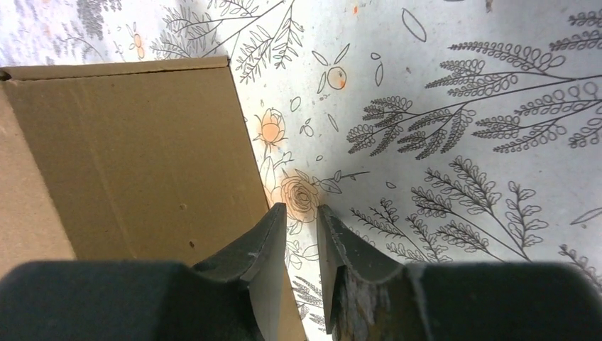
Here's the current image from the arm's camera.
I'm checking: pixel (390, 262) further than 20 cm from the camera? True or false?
False
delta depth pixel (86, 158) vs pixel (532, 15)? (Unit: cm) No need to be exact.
Pixel (86, 158) is farther by 3 cm.
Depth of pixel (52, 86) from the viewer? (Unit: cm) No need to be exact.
Roughly 10 cm from the viewpoint.
